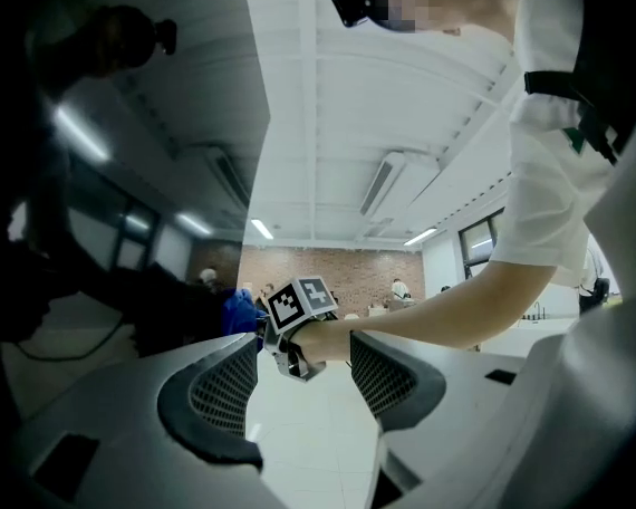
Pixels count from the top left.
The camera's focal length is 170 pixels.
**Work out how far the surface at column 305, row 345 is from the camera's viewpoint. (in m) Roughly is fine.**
0.24

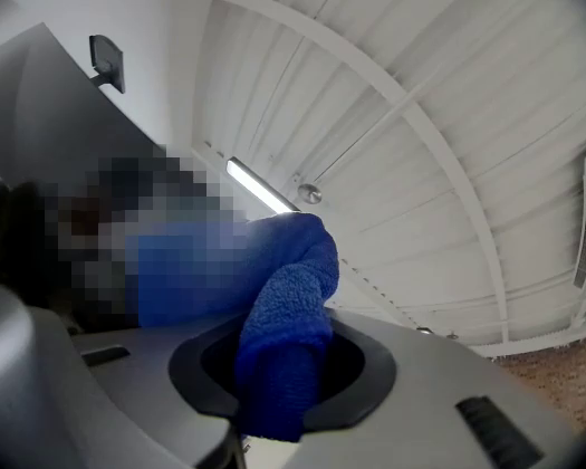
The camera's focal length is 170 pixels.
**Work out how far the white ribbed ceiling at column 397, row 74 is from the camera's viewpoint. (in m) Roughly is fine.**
0.67

